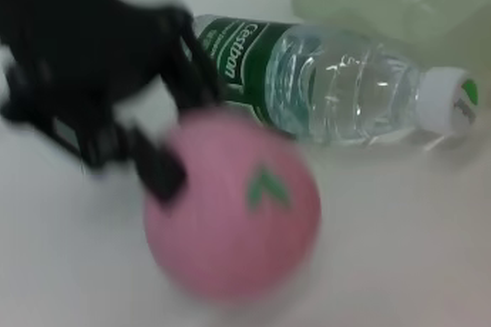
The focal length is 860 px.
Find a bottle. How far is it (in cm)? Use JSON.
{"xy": [320, 83], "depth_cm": 44.0}
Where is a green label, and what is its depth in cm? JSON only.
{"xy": [238, 46], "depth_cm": 47.0}
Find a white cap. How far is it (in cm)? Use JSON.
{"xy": [447, 90], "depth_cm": 40.3}
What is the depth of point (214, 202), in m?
0.308
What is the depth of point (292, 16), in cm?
60.3
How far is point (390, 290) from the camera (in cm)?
37.0
